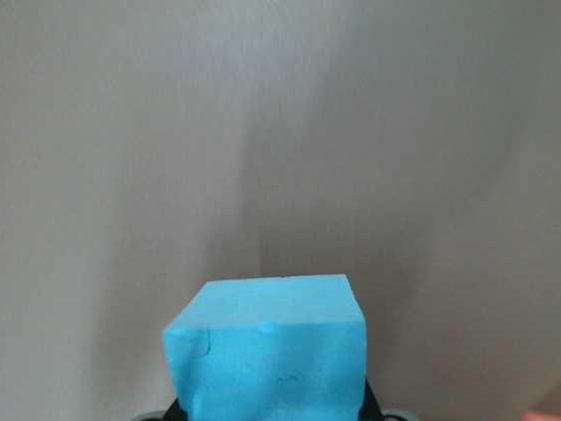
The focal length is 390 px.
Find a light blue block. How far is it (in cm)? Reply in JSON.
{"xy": [266, 352], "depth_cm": 12.2}
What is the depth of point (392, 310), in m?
0.239
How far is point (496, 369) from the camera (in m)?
0.252
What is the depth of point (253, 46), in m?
0.201
